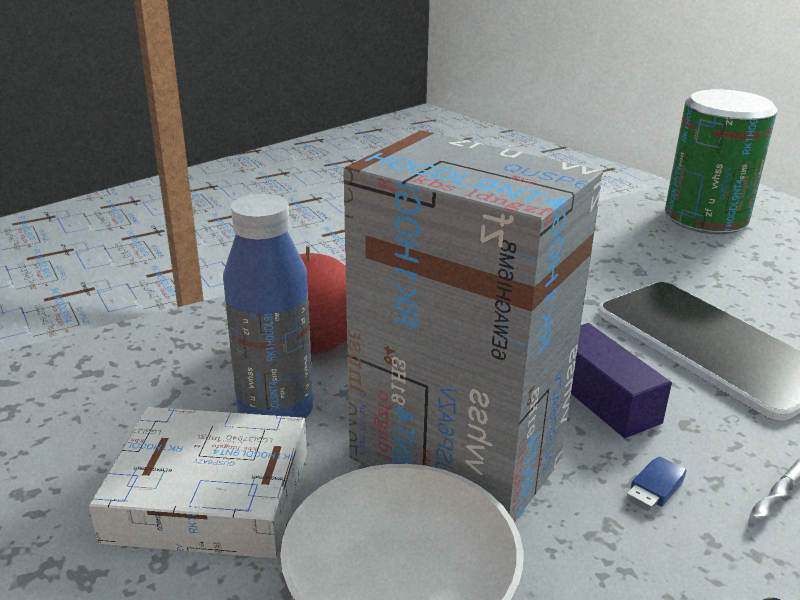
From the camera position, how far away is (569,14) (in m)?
3.36

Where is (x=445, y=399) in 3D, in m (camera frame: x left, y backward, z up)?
(-0.022, -0.396, -0.048)

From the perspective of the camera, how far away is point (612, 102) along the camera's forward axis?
10.980ft

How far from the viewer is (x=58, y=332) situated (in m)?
2.23

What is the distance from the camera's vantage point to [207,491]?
39.6 centimetres

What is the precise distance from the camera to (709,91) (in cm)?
71.7

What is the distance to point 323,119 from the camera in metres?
3.71

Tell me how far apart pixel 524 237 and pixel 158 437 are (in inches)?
8.87

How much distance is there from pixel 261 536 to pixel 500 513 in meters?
0.11

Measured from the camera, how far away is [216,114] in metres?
3.32

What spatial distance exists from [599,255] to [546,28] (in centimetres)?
302.7

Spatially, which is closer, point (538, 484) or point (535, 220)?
point (535, 220)

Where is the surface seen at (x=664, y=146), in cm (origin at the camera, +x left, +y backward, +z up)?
(-104.9, -324.1, 60.9)

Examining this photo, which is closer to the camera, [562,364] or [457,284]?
[457,284]

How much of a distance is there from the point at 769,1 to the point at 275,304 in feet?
9.40

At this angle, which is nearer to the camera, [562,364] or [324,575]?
[324,575]

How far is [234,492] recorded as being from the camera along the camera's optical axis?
15.58 inches
